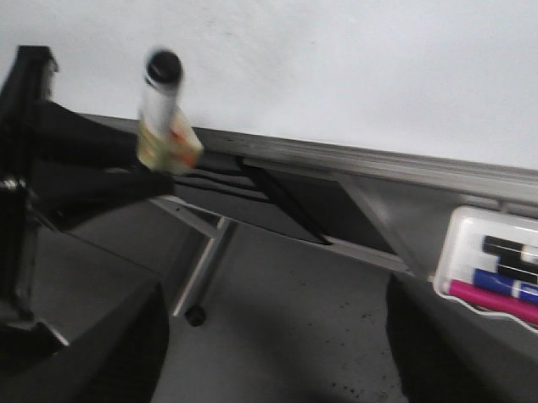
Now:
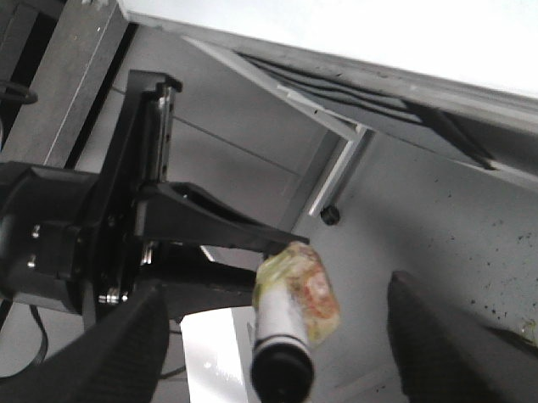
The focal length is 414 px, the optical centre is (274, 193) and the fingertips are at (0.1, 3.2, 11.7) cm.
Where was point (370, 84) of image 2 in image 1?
[219, 147]
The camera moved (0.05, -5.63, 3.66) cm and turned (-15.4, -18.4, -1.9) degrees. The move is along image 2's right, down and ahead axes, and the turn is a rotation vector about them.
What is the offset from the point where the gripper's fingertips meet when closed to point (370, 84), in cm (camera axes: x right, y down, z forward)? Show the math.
Match in image 1: (219, 147)
Lens distortion: small
Corrected for the turn = (219, 147) rotated by (15.4, 18.4, 1.9) degrees = (359, 26)
Parallax in y = 26 - 84 = -58 px
Pixels from centre = 26 - 193 = -167 px
Depth = (focal length · move down - pixels from centre · move ahead) / parallax = (414 · (-5.63) - (-167) · 3.66) / (-58) = (-2330.82 - (-611.22)) / (-58) = -1719.6 / (-58) = 29.6 cm
Right of the camera = (x - centre x) · depth / focal length = (370 - 274) · 29.6 / 414 = 6.9 cm
Down from the camera = (y - centre y) · depth / focal length = (84 - 193) · 29.6 / 414 = -7.8 cm
From the fingertips = (right, down, depth) - fingertips = (6.9, -7.8, 29.6) - (0.1, 3.2, 11.7) = (6.8, -11.0, 17.9) cm
Is that point where the fingertips would close? no
